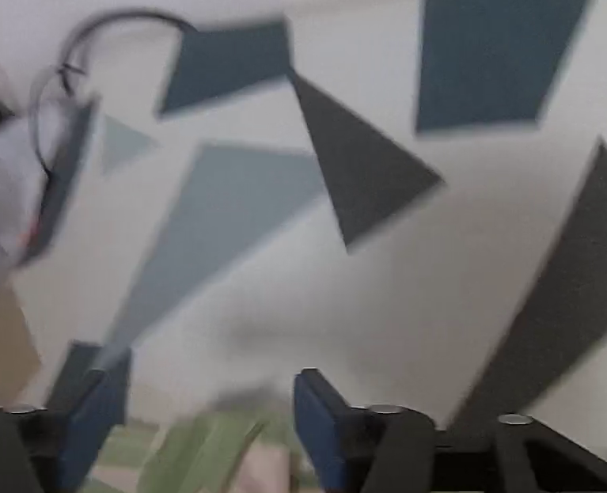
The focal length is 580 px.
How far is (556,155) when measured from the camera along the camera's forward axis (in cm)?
23.5

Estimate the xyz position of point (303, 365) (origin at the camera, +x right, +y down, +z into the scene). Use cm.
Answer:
(0.1, 4.8, 24.1)

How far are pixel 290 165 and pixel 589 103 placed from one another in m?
0.153

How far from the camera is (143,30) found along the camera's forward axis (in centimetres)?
42.1

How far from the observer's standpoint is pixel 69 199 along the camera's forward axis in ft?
1.294

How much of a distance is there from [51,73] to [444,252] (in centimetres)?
39.1

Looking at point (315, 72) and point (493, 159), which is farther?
point (315, 72)

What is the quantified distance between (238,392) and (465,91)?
17.6 centimetres

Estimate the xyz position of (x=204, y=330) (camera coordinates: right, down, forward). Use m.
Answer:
(-0.046, 0.040, 0.275)

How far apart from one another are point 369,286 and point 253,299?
57 millimetres

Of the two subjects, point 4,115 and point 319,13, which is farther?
point 4,115

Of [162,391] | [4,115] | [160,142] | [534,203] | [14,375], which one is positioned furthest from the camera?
[4,115]

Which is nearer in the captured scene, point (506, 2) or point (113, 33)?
point (506, 2)

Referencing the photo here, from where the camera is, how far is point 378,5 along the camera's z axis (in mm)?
341

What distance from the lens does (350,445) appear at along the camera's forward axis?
0.307 feet

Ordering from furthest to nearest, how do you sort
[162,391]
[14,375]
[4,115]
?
[4,115] → [14,375] → [162,391]

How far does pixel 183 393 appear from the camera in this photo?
0.260m

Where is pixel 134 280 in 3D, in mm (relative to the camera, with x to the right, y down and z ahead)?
(-93, 19, 319)

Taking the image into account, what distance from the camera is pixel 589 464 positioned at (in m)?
0.078

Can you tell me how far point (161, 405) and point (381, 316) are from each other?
109 millimetres

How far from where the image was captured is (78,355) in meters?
0.310

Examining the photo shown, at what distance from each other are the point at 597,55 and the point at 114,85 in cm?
33.4

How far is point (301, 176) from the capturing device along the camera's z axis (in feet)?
0.976
